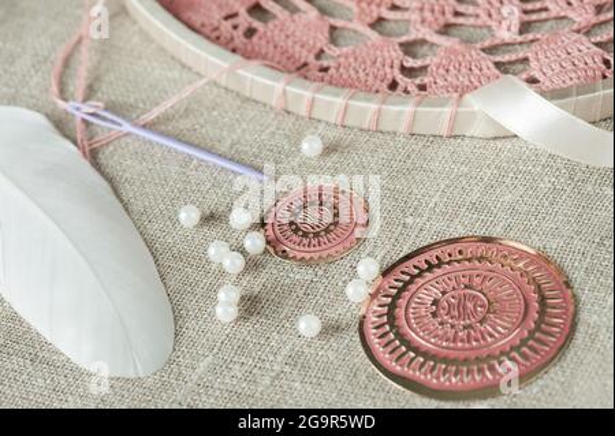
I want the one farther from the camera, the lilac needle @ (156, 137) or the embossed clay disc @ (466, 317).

the lilac needle

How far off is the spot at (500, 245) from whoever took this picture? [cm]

40.0 cm

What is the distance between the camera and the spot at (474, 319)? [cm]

38.4 cm

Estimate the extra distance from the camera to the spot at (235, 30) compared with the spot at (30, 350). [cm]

6.6 cm

